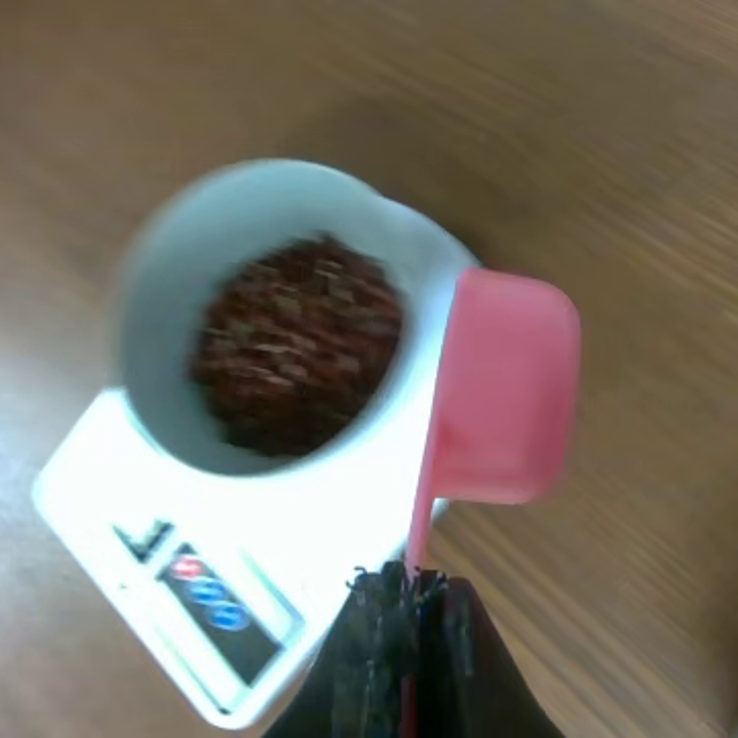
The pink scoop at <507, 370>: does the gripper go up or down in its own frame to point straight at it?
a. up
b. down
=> a
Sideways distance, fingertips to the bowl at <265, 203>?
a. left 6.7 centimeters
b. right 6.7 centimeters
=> a
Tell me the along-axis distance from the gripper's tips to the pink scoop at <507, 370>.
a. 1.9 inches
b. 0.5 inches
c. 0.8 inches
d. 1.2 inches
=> d
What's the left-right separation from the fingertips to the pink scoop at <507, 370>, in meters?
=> right 0.014 meters
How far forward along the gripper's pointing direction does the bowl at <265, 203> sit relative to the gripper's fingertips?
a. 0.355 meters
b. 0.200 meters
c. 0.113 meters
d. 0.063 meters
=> b
